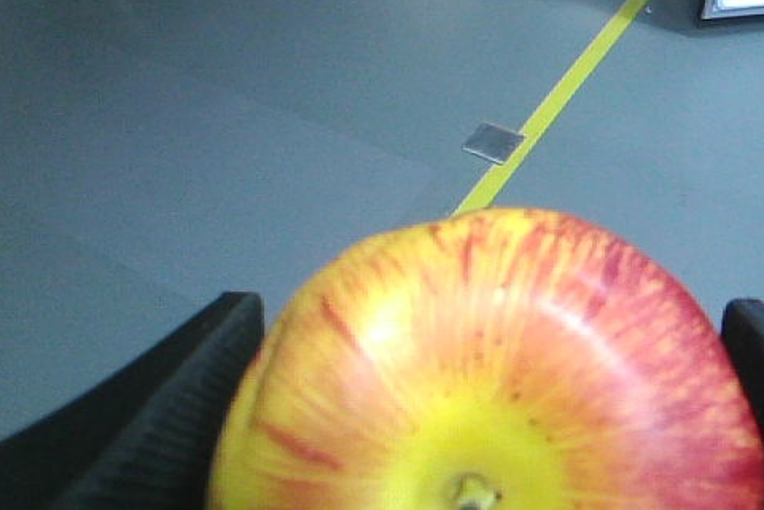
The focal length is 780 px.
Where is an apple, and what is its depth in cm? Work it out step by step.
Pixel: (492, 388)
Edges: (241, 386), (739, 386)
Span in pixels = 739 - 241 = 498 px
True span ≈ 6.2 cm
Distance = focal length × true span / span in pixels = 780 × 6.2 / 498 = 9.7 cm
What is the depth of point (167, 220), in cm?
172.2
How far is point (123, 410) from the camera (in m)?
0.084
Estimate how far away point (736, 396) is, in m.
0.098
